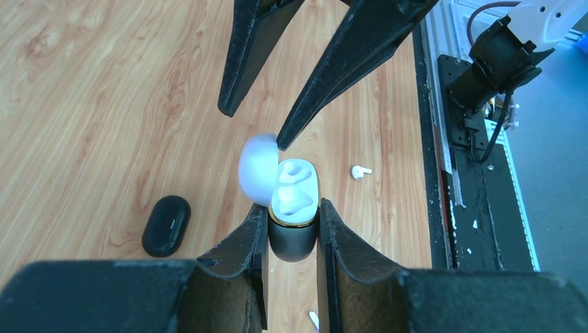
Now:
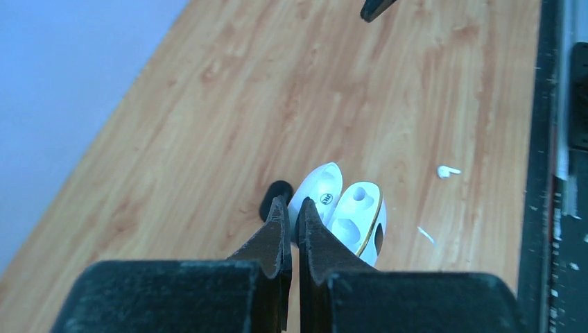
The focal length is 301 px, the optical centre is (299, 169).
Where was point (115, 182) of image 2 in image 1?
out of view
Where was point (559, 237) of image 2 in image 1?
[455, 226]
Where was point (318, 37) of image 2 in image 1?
[204, 16]
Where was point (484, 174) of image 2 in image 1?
[391, 172]
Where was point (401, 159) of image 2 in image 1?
[313, 160]
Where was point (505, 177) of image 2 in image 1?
[408, 174]
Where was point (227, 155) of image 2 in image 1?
[80, 164]
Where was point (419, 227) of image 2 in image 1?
hidden
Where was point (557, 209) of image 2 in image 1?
[450, 201]
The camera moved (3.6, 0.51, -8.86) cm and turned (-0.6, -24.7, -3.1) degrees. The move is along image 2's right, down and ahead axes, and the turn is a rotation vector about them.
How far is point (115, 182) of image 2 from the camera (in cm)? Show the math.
In image 1: out of view, so can't triangulate
Depth ≈ 50.7 cm
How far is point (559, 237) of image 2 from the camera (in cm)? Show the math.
In image 1: (455, 226)
Lens distortion: small
Without the rotation = (455, 226) rotated by (0.6, 24.7, 3.1) degrees = (679, 264)
Parallax in x = 679 - 559 = 120 px
Pixels from centre = 679 - 299 = 380 px
Depth = (focal length · move right - pixels from centre · move ahead) / parallax = (301 · 3.6 - 380 · (-8.86)) / 120 = (1083.6 - (-3366.8)) / 120 = 4450.4 / 120 = 37.1 cm
